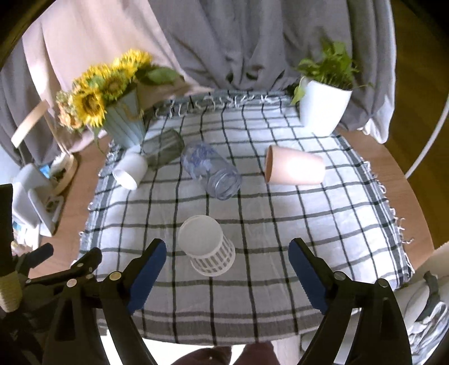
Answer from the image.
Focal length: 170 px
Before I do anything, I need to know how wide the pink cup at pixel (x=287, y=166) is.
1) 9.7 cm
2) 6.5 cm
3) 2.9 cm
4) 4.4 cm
2

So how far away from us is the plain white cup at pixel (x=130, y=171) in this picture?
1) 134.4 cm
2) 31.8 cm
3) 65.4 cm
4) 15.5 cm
2

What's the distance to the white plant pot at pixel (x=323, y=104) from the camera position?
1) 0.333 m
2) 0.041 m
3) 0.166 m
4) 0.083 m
1

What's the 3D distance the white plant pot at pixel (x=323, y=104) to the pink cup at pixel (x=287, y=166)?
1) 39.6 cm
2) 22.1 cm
2

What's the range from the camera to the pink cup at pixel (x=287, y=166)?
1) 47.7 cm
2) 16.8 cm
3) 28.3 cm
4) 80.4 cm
3

